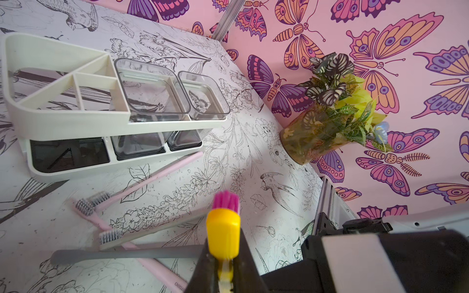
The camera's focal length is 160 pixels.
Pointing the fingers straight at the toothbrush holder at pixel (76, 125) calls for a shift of 12.3 cm left and 4.0 cm up.
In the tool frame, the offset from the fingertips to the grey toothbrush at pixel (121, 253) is 11.6 cm left, 9.6 cm down and 4.9 cm forward.
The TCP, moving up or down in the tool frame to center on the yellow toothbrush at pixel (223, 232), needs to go 2.9 cm up.
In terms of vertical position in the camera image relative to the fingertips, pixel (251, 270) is further down.
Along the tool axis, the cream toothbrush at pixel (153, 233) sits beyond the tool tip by 7.5 cm.
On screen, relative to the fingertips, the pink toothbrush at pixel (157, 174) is higher.
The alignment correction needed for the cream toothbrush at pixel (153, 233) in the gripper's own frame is 9.3 cm left and 10.0 cm down.
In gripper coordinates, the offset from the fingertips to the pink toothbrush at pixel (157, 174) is 10.4 cm left, 6.2 cm down and 13.8 cm forward.
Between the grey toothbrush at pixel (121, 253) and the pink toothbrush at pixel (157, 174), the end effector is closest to the grey toothbrush.
